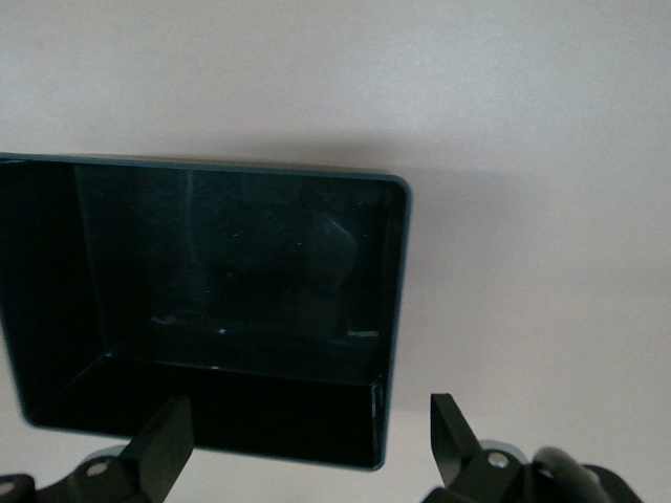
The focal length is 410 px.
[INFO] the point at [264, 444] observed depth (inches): 13.4
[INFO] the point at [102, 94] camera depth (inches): 14.4
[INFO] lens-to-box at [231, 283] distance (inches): 16.0
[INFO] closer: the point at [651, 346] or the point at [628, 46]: point at [628, 46]
